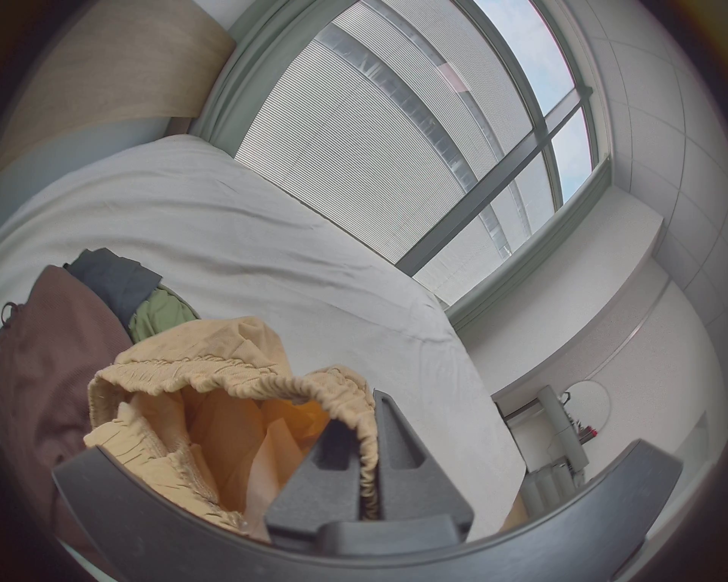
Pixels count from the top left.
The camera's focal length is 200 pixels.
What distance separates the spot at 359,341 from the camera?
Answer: Around 512 mm.
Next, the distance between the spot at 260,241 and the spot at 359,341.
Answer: Around 379 mm.
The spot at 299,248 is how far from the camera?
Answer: Around 616 mm.
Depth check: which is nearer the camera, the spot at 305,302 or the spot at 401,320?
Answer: The spot at 305,302.
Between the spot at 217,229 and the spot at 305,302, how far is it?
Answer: Around 281 mm.
